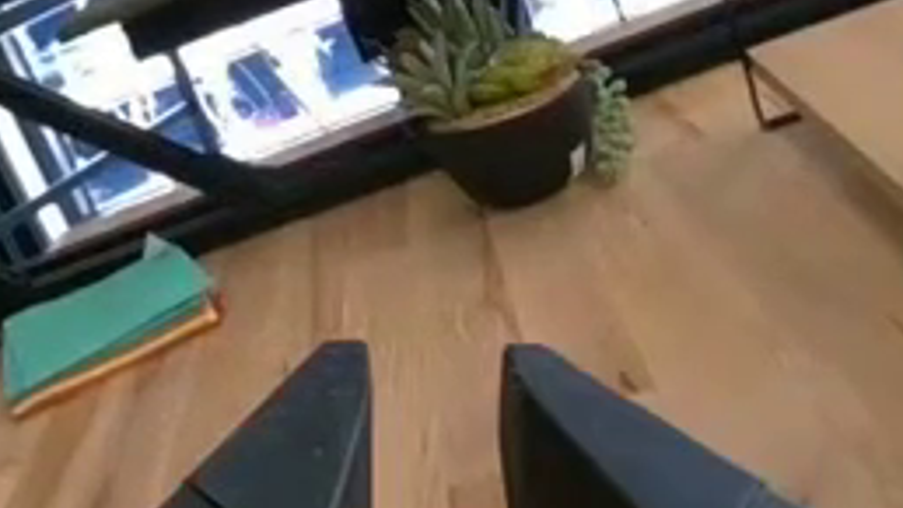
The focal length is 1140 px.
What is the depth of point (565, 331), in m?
0.505
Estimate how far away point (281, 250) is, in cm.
73.2
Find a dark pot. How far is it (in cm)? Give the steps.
Position in the image: (502, 152)
Opposite edges: (453, 175), (588, 126)
Span in the image = sqrt((588 - 453)^2 + (175 - 126)^2) = 144 px
Physical span: about 8.0 cm
Depth = focal length * physical span / span in the image = 1140 * 8.0 / 144 = 63.3 cm
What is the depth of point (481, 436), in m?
0.455
